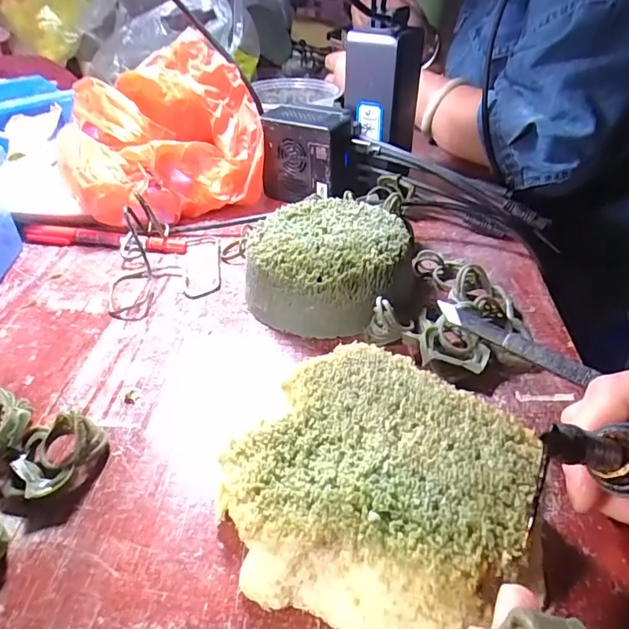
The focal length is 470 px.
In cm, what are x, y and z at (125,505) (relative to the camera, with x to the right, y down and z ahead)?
(-8.1, 8.2, 20.2)

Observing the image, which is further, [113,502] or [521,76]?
[521,76]

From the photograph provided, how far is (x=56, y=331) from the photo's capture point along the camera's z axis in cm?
29.8

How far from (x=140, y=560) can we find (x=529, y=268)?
0.982 ft

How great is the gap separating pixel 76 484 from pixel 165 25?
0.604 m

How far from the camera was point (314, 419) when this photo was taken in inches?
7.20

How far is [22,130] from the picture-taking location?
1.379 ft

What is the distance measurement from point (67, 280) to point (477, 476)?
309mm

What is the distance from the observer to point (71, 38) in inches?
26.71

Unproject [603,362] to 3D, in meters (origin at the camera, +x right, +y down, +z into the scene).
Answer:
(0.430, 0.072, 0.703)

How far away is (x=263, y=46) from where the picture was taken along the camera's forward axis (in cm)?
98.7

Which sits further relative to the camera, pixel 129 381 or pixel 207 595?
pixel 129 381

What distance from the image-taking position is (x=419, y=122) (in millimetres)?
553

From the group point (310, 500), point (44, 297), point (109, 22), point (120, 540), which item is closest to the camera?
point (310, 500)

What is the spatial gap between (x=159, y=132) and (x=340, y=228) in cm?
19.2

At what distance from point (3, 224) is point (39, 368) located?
148 mm

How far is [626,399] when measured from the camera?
6.33 inches

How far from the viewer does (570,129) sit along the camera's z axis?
0.407 m

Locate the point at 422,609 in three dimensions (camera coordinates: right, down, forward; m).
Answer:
(0.033, 0.090, 0.144)

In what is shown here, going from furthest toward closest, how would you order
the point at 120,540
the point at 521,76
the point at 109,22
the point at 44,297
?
the point at 109,22, the point at 521,76, the point at 44,297, the point at 120,540

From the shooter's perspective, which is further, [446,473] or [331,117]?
[331,117]

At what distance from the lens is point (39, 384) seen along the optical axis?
0.261 m

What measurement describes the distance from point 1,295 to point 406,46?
360 millimetres
